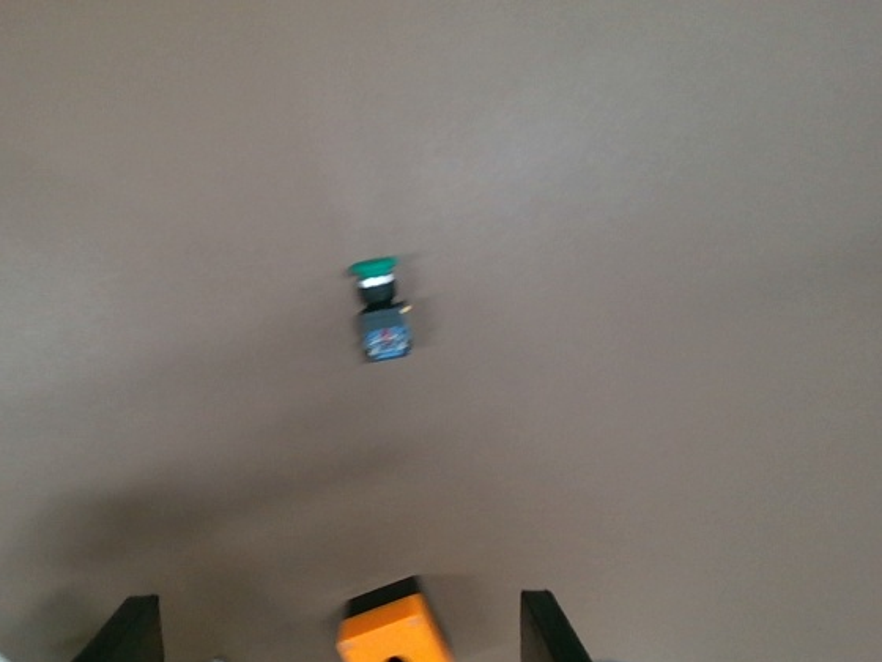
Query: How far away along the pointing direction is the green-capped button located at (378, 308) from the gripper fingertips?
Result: 329 mm
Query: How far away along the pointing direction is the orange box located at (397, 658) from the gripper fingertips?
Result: 330 mm
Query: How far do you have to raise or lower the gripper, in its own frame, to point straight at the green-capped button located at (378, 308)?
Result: 79 mm up
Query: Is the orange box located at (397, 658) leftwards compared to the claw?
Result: no
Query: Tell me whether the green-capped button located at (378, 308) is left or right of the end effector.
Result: right
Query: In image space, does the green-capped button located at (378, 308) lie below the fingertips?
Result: no
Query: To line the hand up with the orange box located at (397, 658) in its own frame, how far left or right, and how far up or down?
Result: 28 mm right / 216 mm down
